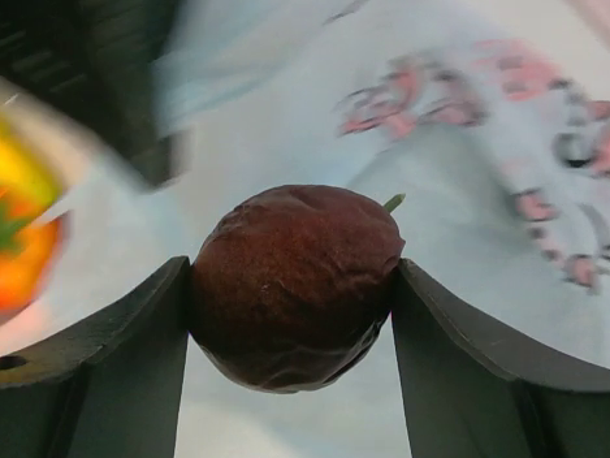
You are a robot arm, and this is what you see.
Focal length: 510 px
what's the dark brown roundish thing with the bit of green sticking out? a dark fruit, or a fake one
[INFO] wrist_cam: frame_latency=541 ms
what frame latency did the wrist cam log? The wrist cam logged a frame latency of 541 ms.
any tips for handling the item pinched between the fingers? Keep the grip light and steady so it doesn't get squashed or slip out.
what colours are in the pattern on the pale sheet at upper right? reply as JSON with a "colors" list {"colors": ["pinkish red", "dark grey"]}
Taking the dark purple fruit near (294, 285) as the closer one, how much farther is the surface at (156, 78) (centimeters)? About 2.2 cm.
